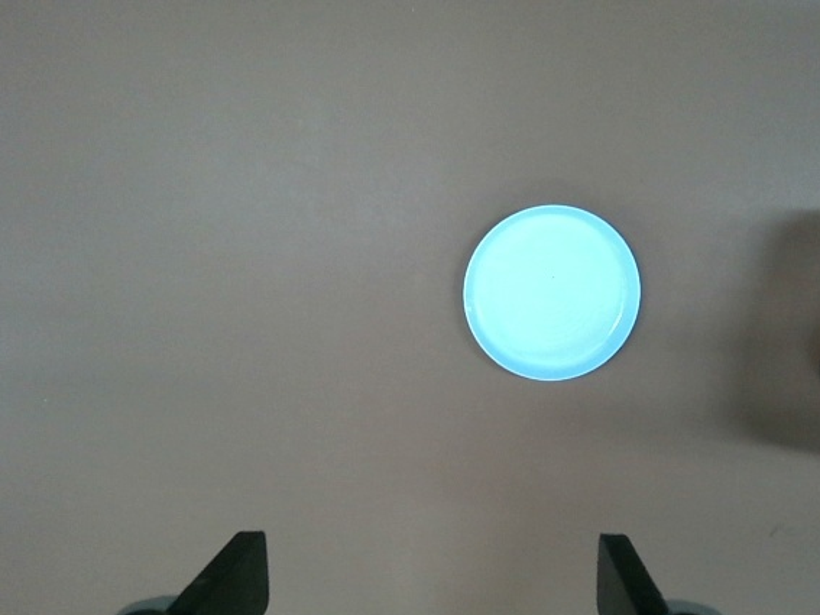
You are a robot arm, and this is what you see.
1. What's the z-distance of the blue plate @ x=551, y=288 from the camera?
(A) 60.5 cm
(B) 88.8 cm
A
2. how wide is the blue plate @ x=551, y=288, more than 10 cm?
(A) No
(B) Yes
B
